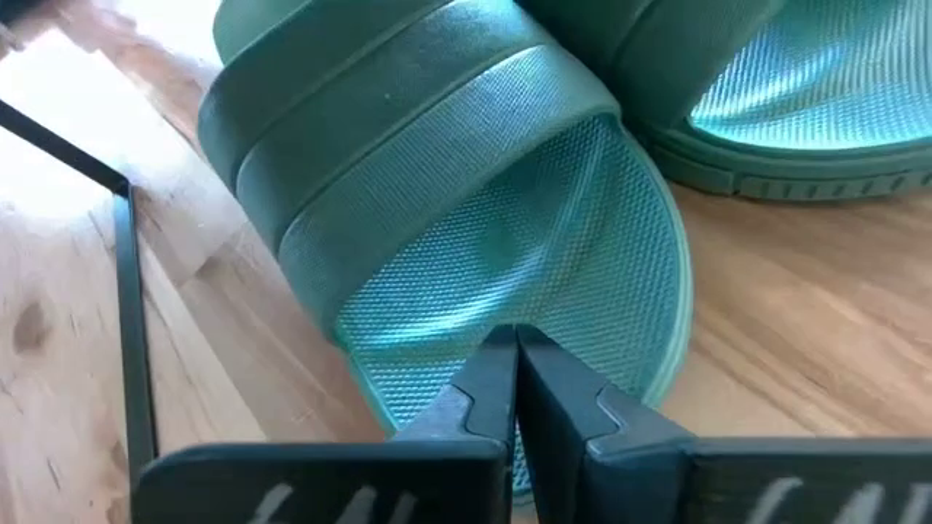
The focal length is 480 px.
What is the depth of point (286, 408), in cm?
15.2
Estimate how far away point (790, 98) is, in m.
0.125
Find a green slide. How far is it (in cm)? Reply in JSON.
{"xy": [441, 176], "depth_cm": 10.9}
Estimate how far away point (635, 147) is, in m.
0.126
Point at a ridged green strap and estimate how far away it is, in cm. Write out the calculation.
Position in the image: (460, 143)
Opposite edges: (291, 285), (581, 67)
Span in pixels = sqrt((581 - 291)^2 + (285 - 67)^2) = 363 px
Actual span: about 9.0 cm
Depth = focal length * actual span / span in pixels = 480 * 9.0 / 363 = 11.9 cm
